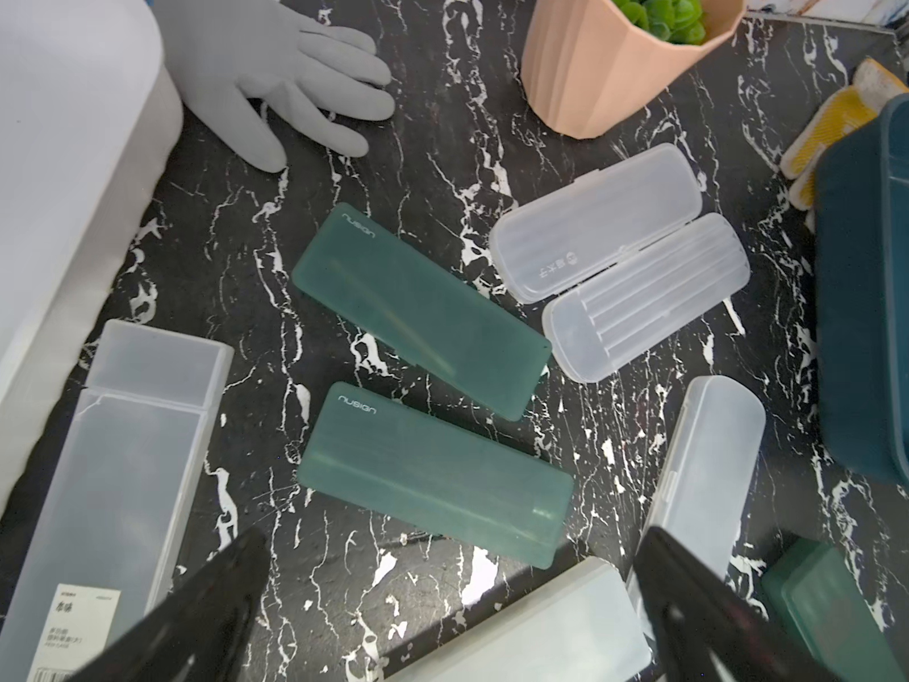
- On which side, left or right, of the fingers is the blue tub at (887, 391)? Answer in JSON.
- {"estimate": "right"}
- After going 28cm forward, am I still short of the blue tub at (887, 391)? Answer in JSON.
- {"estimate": false}
